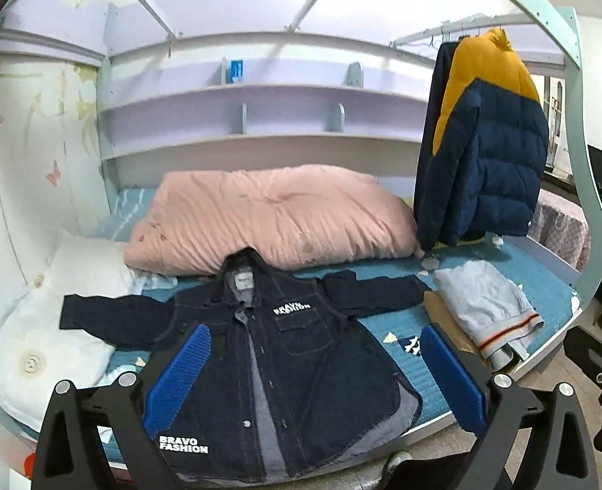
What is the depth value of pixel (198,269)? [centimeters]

72.3

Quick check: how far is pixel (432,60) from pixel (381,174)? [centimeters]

90.6

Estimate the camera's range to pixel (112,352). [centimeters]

46.1

